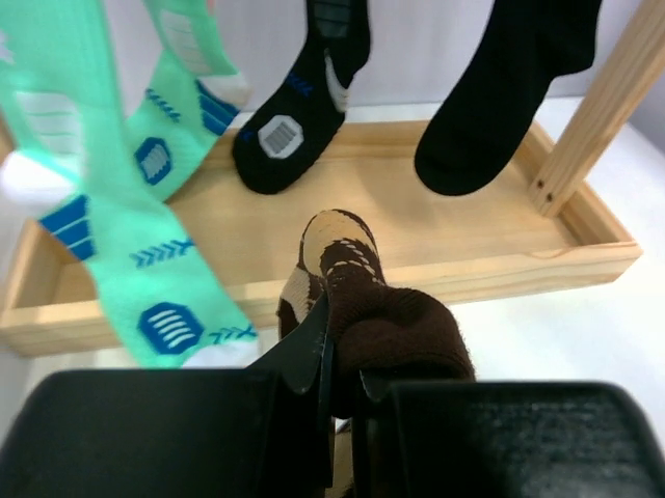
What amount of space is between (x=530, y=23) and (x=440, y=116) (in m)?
0.102

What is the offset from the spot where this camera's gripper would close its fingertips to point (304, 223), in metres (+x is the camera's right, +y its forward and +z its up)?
(-0.037, 0.293, 0.047)

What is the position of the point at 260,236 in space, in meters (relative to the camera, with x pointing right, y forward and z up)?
(-0.081, 0.427, 0.014)

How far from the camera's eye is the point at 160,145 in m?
0.428

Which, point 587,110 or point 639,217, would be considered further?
point 639,217

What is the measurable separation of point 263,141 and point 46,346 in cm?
27.8

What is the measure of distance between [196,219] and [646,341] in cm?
46.5

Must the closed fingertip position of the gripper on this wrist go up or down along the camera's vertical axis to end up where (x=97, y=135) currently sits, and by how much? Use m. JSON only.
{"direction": "up", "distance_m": 0.083}

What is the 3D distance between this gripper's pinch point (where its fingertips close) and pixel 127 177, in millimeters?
166

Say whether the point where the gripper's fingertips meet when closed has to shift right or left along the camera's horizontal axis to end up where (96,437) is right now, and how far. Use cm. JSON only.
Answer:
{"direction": "left", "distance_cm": 2.0}

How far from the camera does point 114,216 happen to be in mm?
262

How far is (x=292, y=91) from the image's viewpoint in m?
0.449

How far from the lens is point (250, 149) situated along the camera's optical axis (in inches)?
17.52

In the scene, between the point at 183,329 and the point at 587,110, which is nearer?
the point at 183,329

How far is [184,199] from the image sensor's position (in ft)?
1.484

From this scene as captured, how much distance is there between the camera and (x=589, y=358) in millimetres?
367

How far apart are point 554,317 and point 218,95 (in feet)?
1.256

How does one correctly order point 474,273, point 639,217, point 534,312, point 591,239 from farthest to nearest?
point 639,217, point 591,239, point 534,312, point 474,273

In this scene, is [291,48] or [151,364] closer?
[151,364]

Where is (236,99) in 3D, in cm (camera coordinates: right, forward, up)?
(-9.4, 37.6, 14.0)

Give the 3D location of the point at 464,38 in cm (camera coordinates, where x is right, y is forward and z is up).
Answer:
(18.9, 59.9, 31.4)

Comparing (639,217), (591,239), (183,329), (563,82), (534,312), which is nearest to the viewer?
(183,329)

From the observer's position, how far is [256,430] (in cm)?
3.2

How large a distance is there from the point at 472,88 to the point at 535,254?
0.161m

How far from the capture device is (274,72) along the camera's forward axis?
566 millimetres

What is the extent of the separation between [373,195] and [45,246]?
13.07 inches

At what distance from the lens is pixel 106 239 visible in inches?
10.75
